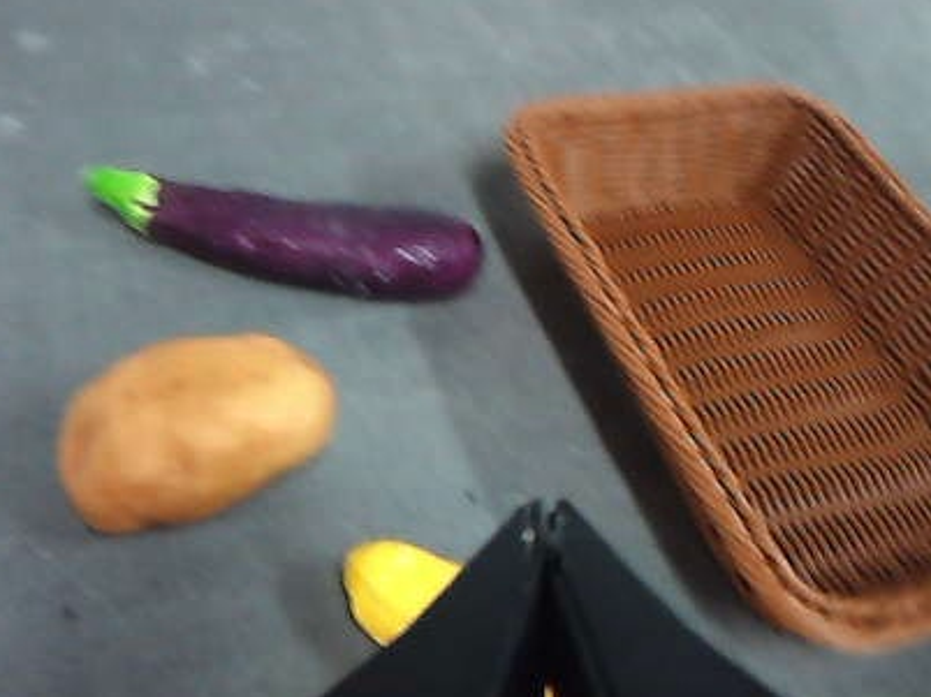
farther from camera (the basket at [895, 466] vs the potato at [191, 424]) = The basket.
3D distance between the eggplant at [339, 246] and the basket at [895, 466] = 263 mm.
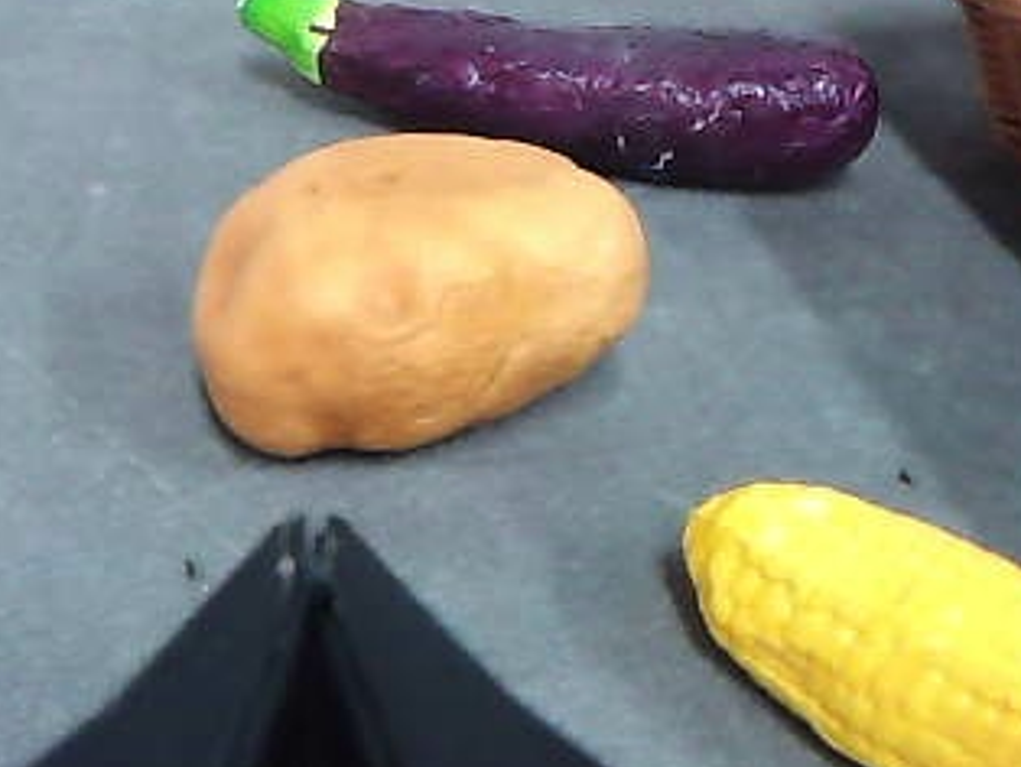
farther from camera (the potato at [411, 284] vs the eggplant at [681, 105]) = The eggplant.
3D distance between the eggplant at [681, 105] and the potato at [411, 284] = 137 mm.
